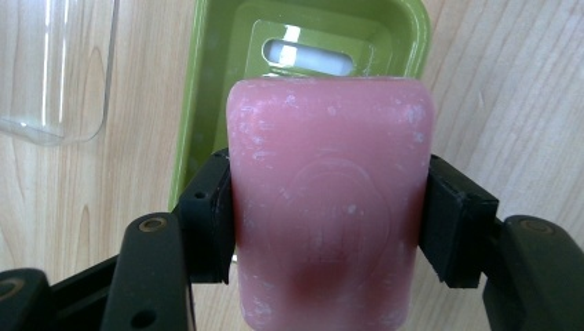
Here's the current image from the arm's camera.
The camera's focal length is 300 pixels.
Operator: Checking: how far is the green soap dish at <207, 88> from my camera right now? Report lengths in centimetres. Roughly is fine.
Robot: Approximately 13 centimetres.
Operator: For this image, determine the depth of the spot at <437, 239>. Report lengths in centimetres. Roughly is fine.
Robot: I'd say 8 centimetres.
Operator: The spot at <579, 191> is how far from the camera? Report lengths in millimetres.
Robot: It's roughly 141 millimetres from the lens.
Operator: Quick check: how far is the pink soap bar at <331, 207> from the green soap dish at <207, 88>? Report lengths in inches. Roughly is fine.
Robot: About 3 inches.
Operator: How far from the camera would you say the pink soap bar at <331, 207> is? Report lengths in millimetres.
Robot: About 75 millimetres.
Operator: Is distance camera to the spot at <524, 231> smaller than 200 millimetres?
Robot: Yes.
